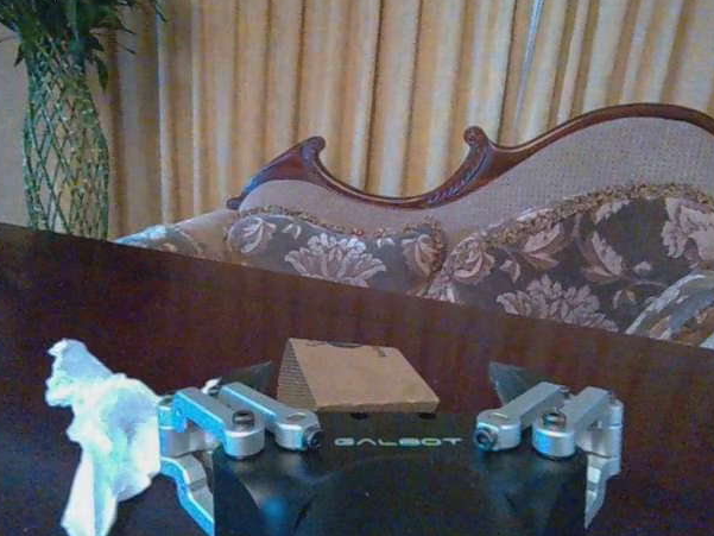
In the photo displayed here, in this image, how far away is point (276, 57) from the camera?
84.25 inches

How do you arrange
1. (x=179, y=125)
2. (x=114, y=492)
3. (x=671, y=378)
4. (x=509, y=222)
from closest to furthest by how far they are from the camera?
(x=114, y=492) < (x=671, y=378) < (x=509, y=222) < (x=179, y=125)

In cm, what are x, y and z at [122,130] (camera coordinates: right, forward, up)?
(-124.7, 246.1, 73.6)

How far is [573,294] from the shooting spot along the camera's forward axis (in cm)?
121.9

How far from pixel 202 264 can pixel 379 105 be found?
174.5 centimetres

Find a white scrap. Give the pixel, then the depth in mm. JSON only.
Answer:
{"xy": [99, 434], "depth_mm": 205}

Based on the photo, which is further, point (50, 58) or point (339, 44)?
point (339, 44)

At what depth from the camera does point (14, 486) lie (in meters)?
0.207

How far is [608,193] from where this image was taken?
120.7 cm

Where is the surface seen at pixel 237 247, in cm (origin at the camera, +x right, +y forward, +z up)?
(-38.2, 148.6, 6.5)

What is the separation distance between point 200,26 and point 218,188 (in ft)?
2.532

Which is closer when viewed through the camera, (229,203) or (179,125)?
(229,203)

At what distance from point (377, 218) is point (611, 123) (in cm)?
77.0

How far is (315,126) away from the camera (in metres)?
2.166

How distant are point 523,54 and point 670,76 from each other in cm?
55.8

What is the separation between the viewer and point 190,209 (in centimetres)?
247.3

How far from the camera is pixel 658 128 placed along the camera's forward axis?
1.325m

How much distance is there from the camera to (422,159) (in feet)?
6.863
